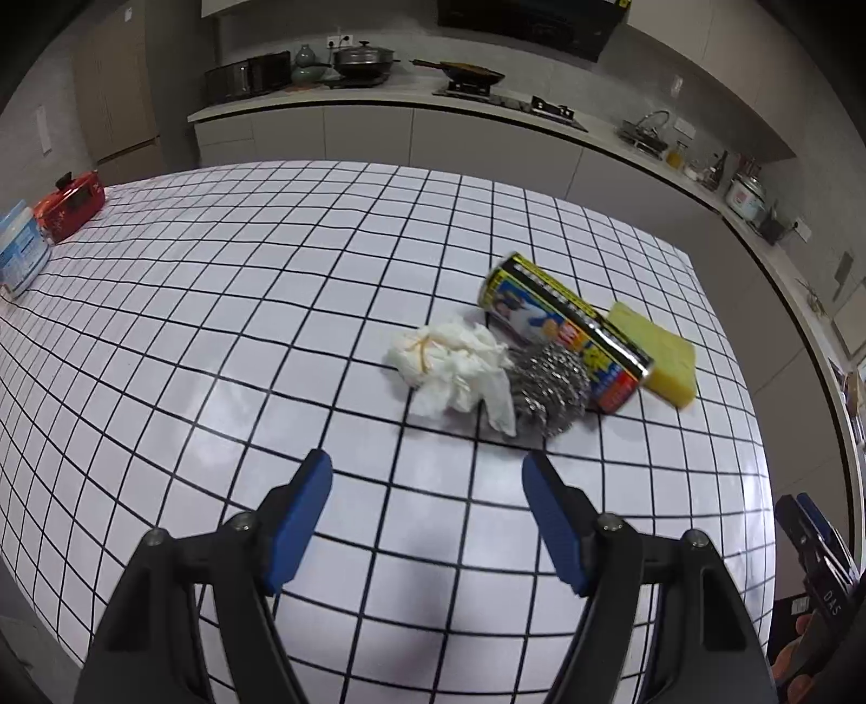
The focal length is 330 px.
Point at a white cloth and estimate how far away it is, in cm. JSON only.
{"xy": [455, 365], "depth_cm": 19.3}
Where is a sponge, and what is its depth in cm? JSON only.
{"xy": [671, 377], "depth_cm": 22.4}
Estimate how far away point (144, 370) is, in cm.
20.0
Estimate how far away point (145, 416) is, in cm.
18.0
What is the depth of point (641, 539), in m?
0.062
